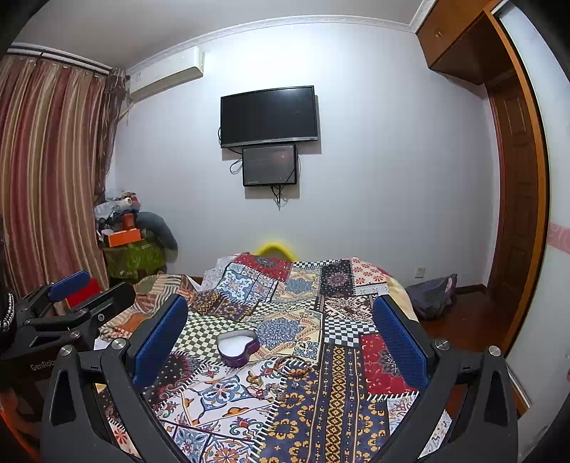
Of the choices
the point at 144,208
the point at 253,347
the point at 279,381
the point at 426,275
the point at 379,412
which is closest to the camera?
the point at 379,412

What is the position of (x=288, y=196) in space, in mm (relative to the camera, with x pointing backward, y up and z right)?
(-1604, 290, 80)

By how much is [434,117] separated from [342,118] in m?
0.800

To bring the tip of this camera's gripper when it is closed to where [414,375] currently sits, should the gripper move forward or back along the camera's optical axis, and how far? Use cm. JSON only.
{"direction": "back", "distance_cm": 6.5}

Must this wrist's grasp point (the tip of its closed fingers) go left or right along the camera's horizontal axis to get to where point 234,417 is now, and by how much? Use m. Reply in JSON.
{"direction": "left", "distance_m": 0.065}

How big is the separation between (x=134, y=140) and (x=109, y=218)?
0.839 meters

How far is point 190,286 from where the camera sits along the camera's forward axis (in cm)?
117.0

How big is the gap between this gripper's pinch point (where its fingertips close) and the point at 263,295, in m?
0.692

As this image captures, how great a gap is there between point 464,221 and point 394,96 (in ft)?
3.854

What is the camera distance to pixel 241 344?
1.494ft

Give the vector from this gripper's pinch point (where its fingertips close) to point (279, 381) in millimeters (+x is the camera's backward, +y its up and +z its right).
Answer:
(-204, -225, 1)

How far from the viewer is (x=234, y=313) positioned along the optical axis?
67.6 cm

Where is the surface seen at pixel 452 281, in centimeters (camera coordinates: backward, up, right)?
(-124.1, -34.3, 131.0)

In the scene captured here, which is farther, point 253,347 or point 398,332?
point 253,347

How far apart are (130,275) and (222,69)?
188.6cm

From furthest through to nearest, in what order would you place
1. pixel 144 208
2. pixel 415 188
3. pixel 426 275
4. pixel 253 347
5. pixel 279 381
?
pixel 144 208 > pixel 426 275 > pixel 415 188 > pixel 253 347 > pixel 279 381

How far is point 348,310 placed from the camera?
66.0 cm

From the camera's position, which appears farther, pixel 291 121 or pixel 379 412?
pixel 291 121

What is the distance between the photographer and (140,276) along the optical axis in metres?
1.265

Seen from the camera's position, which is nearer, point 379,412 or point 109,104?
point 379,412

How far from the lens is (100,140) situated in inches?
59.21

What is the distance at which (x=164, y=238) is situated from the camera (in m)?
1.719

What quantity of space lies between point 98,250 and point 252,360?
6.022ft

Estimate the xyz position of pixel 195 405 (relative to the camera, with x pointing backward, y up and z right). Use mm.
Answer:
(-259, -275, -134)

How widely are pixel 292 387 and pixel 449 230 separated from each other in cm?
180.4

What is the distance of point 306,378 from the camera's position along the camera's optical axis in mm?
335

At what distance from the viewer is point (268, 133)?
4.772ft
